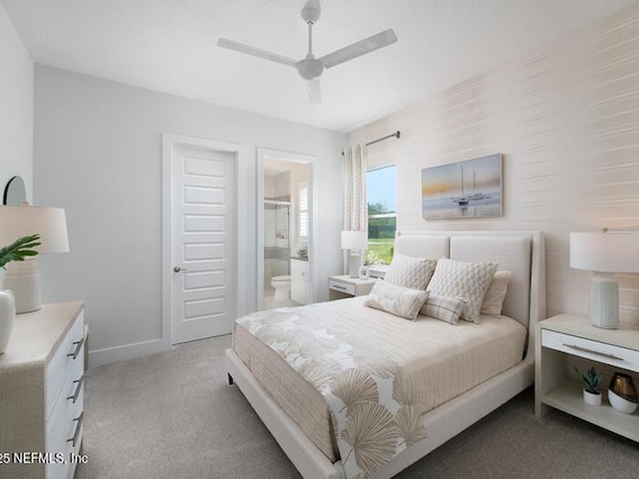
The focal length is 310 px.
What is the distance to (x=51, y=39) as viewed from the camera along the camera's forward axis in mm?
2433

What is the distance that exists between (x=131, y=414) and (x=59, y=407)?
1.14m

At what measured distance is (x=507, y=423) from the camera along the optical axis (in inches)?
79.5

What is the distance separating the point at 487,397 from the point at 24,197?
360 centimetres

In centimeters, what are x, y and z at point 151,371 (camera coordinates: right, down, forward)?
(-153, 121, 284)

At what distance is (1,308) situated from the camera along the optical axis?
1.09 m

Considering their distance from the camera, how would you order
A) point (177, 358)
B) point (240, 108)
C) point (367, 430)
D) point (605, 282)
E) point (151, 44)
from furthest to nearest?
point (240, 108) → point (177, 358) → point (151, 44) → point (605, 282) → point (367, 430)

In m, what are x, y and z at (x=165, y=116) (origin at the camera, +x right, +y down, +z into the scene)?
(-1.63, -1.31, 3.32)

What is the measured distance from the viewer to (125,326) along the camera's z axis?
3.14m

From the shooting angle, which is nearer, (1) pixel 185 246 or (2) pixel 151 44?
(2) pixel 151 44

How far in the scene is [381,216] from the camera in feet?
13.6

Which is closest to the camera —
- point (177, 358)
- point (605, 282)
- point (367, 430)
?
point (367, 430)

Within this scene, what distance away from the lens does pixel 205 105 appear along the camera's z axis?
354cm

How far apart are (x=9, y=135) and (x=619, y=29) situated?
14.1 ft

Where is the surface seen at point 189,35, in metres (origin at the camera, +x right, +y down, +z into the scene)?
(-0.97, -1.54, 2.34)

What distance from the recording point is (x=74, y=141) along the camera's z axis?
115 inches

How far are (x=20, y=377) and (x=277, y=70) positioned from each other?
9.08 ft

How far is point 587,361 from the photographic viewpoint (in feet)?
7.35

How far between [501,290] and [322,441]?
6.10 ft

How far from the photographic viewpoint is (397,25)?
7.23 ft

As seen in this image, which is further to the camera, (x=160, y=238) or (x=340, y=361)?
(x=160, y=238)

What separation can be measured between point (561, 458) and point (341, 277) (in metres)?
2.84
